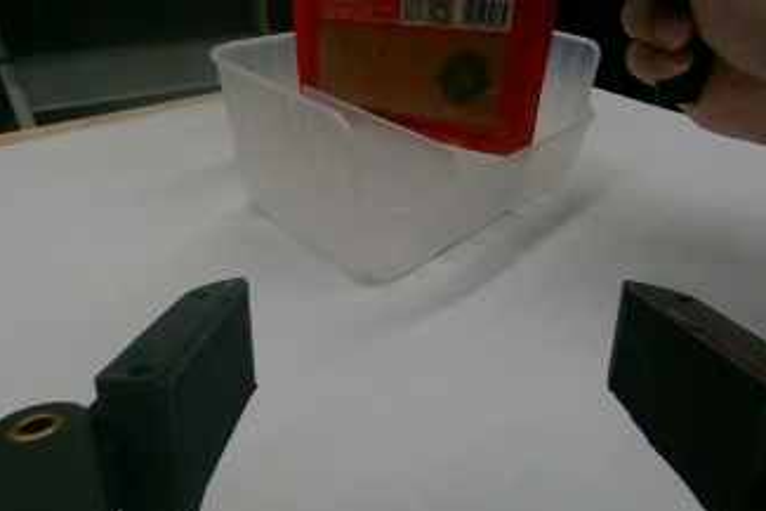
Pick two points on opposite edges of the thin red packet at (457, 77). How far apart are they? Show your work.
Physical size ≈ 14.7 cm
Edge pixels: (300, 77), (543, 77)
Size in the image = 543 - 300 = 243 px
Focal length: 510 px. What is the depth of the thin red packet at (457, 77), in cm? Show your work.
Distance from the camera = focal length × physical size / size in the image = 510 × 14.7 / 243 = 30.9 cm
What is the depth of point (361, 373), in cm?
22.7
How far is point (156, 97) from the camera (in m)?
1.66
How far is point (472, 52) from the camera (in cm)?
27.9
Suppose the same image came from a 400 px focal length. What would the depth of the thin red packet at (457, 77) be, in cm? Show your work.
Distance from the camera = focal length × physical size / size in the image = 400 × 14.7 / 243 = 24.2 cm
